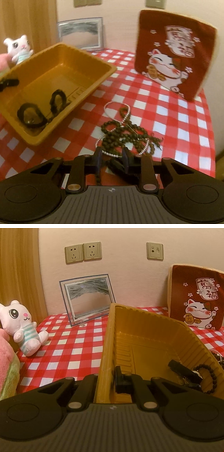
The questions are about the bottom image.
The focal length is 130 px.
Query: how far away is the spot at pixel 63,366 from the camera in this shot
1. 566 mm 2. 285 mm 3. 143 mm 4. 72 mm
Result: 2. 285 mm
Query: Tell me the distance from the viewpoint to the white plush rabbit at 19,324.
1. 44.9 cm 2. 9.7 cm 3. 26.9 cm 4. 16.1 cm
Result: 3. 26.9 cm
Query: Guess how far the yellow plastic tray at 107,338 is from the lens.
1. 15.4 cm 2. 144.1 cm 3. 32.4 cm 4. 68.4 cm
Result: 1. 15.4 cm
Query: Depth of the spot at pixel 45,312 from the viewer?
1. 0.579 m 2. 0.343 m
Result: 1. 0.579 m
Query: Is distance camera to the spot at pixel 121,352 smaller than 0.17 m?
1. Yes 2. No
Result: 2. No
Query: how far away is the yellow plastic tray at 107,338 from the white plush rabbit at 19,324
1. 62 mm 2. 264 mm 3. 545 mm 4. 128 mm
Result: 2. 264 mm
